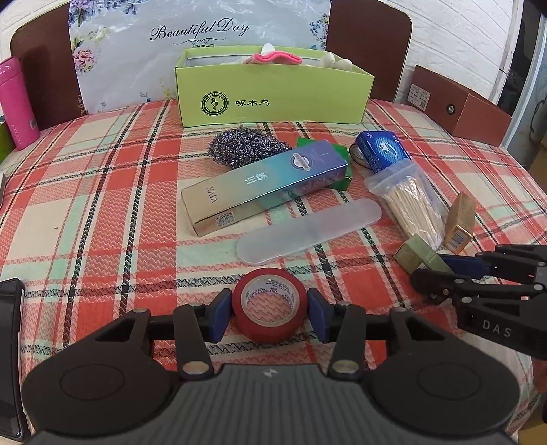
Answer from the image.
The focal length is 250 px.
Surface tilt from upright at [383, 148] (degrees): 72
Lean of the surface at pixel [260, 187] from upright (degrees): 76
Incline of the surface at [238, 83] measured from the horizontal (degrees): 87
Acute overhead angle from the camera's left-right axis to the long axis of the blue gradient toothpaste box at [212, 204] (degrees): 26
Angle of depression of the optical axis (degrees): 48
